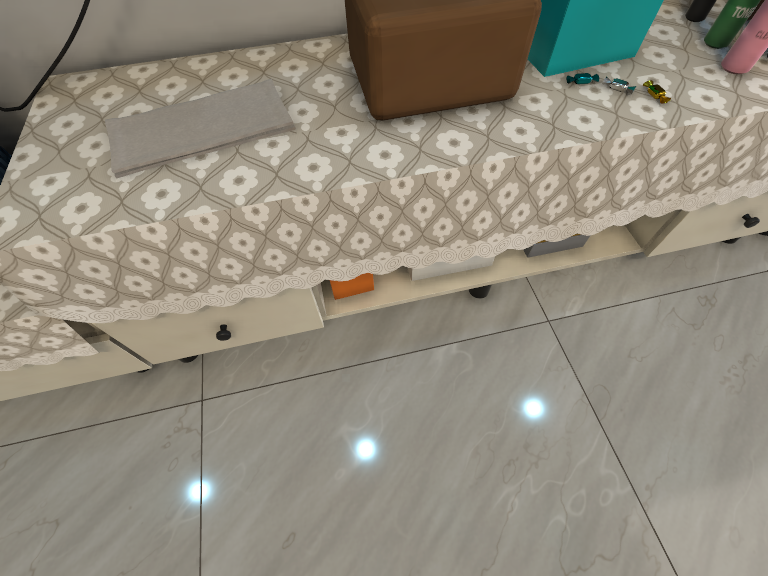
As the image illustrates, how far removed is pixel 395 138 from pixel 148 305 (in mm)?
450

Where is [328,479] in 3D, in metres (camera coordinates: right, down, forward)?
(-0.107, 0.370, 0.753)

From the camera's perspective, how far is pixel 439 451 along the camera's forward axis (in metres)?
0.775

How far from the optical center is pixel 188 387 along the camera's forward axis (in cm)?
85.4

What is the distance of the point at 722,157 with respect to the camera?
0.625 metres

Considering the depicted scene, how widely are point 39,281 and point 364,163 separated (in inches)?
17.94

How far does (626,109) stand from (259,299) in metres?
0.657

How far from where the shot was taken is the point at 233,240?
531 millimetres

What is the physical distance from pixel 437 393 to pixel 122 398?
68.2cm

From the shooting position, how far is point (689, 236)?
2.859ft

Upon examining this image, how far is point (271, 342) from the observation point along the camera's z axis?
0.905 meters

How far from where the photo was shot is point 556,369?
2.811 ft

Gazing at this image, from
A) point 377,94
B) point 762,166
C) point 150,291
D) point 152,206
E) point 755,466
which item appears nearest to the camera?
point 152,206

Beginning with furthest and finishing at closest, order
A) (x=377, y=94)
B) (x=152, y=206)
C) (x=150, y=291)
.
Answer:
1. (x=150, y=291)
2. (x=377, y=94)
3. (x=152, y=206)

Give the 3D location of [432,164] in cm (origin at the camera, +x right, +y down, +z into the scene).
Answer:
(6.6, -16.7, 52.7)

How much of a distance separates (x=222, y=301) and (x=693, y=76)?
831 mm

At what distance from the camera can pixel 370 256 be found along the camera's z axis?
62.4 cm

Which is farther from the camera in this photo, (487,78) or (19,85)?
(19,85)

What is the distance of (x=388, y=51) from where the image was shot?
48.4 cm

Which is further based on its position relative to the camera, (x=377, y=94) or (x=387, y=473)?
(x=387, y=473)

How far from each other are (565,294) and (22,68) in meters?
1.158

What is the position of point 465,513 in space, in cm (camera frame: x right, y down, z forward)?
(15.0, 41.6, 71.9)

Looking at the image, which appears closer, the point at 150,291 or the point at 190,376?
the point at 150,291
